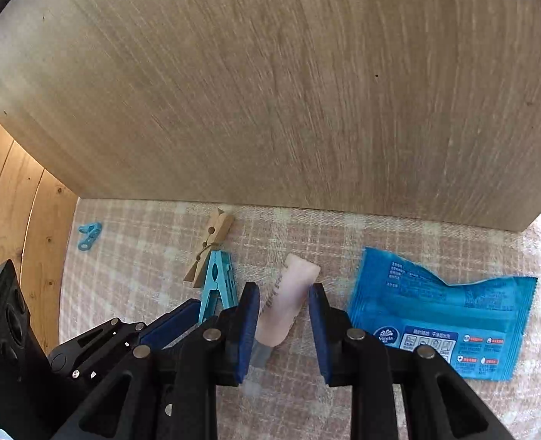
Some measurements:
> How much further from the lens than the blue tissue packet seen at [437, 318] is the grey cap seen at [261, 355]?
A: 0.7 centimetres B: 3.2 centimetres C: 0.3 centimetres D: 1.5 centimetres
B
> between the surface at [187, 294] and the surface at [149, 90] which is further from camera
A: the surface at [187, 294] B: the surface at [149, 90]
A
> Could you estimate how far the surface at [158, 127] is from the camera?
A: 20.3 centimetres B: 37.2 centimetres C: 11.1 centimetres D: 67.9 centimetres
C
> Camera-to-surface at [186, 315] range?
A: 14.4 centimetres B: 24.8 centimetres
A
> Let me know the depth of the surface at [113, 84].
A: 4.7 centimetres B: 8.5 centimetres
B
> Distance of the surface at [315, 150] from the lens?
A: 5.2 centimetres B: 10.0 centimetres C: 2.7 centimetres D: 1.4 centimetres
B
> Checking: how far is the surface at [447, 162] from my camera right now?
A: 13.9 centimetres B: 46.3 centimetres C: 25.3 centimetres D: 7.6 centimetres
D
